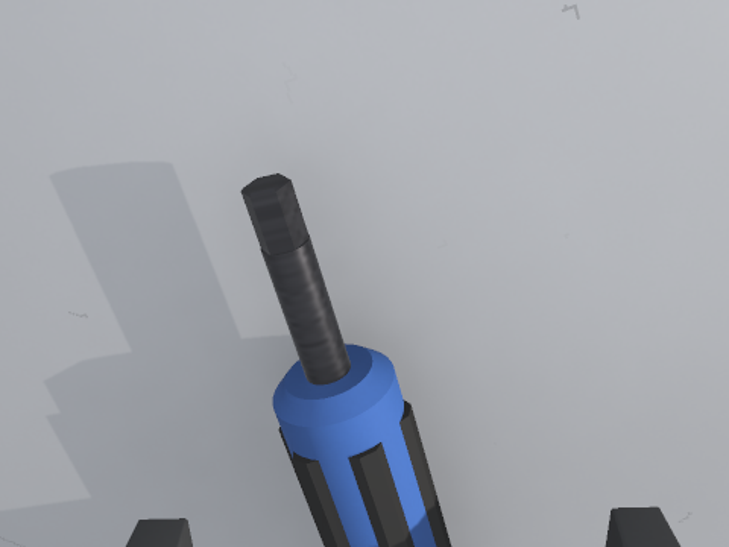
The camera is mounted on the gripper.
distance the screwdriver at (340,401) to the point at (696,119)	71 millimetres
which farther the point at (515,506) vs the point at (515,263)	the point at (515,506)
depth order the point at (343,183) vs the point at (116,462) - farther	the point at (116,462)
camera-to-screwdriver at (340,401) distance	127 millimetres
viewer distance to the point at (649,236)	133 millimetres
